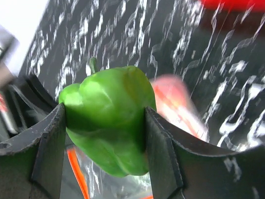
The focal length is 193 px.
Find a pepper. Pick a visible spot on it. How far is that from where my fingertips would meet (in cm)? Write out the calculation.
Where the fingertips would meet: pixel (107, 110), depth ~ 14.9 cm
Pepper: pixel (108, 113), depth ~ 12.6 cm
Ahead = object depth - fingertip depth = 12.6 - 14.9 = -2.3 cm
Right of the fingertips ~ 0.1 cm
Down from the fingertips ~ -0.1 cm
Distance = sqrt(ahead**2 + right**2 + down**2) = sqrt((-2.3)**2 + 0.1**2 + (-0.1)**2) = 2.3 cm
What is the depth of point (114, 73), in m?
0.135
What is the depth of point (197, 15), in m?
0.396
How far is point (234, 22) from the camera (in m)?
0.355
